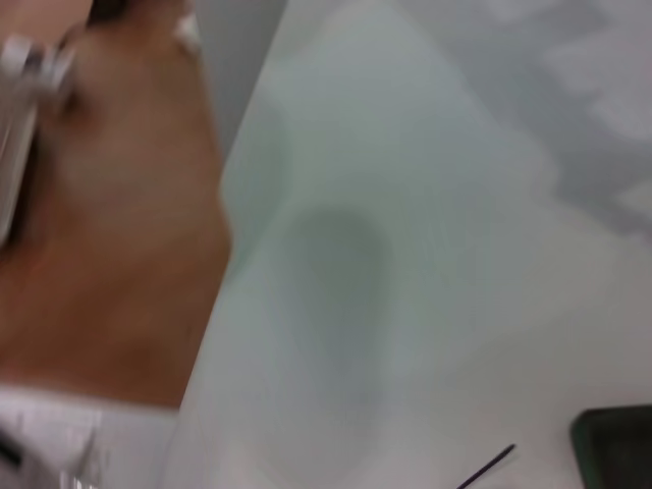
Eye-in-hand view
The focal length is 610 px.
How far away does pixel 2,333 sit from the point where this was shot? Approx. 40.8 in
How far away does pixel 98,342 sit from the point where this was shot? Approx. 40.9 in
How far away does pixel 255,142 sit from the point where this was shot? Approx. 17.8 in
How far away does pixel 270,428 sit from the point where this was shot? Approx. 13.6 in
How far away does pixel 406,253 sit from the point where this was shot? Approx. 16.1 in
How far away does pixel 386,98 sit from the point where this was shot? Approx. 19.0 in
